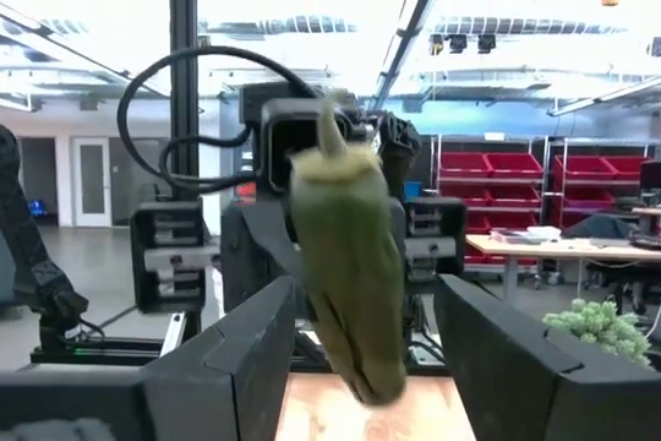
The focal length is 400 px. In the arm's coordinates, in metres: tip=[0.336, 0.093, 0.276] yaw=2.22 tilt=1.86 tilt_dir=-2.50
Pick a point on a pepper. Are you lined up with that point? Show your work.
Pepper: at (349, 282)
Where the gripper would land, going straight down: (364, 289)
Gap right in the picture ~ -0.004 m
Gap up in the picture ~ 0.005 m
Picture right, in the arm's axes = (cos(yaw), sin(yaw)) = (cos(2.22), sin(2.22)) = (-0.605, 0.797)
Picture up, in the arm's axes = (-sin(yaw), cos(yaw)) = (-0.797, -0.605)
Move = gap right * picture right + gap up * picture up = -0.004 * (-0.605, 0.797) + 0.005 * (-0.797, -0.605) = (-0.002, -0.006) m
Target = tip + move = (0.336, 0.093) + (-0.002, -0.006) = (0.334, 0.087) m
Length of the move = sqrt((-0.002)**2 + (-0.006)**2) = 0.006 m
Lined up (within 0.02 m)? 0.006 < 0.02, so yes
